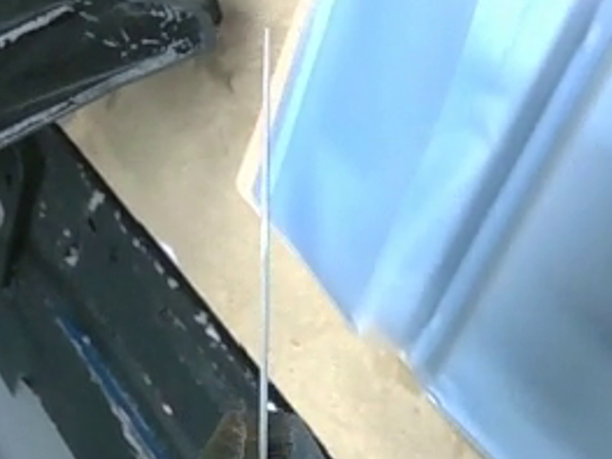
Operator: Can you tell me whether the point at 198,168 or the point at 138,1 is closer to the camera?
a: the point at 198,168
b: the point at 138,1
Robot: b
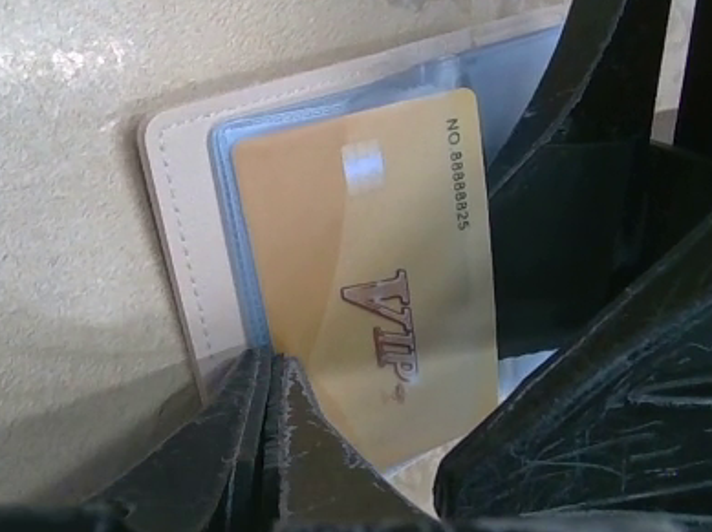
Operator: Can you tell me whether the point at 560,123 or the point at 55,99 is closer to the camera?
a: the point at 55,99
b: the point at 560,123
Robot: a
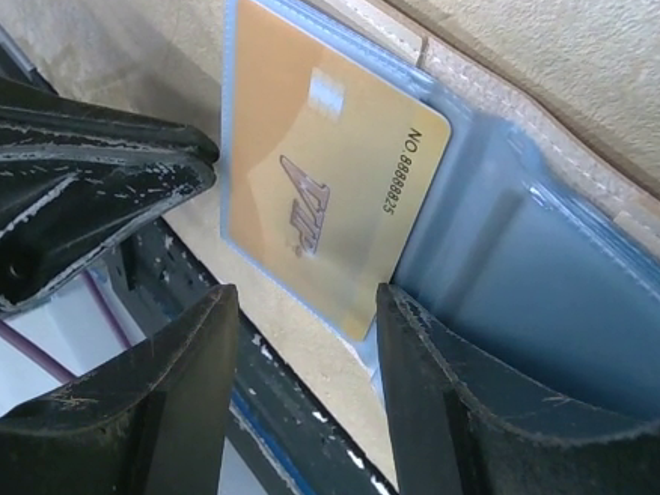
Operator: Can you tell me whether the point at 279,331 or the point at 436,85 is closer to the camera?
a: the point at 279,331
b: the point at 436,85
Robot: b
